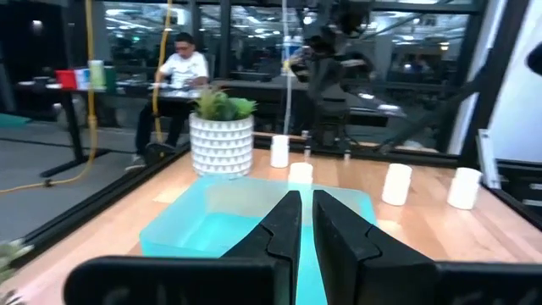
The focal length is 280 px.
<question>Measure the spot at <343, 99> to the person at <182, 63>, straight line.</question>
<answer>1.78m</answer>
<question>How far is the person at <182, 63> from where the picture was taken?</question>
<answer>2.13m</answer>
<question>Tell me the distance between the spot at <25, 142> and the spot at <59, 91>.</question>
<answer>1.57m</answer>
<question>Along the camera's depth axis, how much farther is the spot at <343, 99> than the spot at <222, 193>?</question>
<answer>0.26m</answer>
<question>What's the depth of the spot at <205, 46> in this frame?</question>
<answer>3.23m</answer>
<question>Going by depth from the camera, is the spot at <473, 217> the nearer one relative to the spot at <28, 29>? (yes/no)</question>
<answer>yes</answer>
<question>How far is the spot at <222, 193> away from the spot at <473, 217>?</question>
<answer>0.44m</answer>
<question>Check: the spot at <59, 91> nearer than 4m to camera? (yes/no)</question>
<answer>yes</answer>
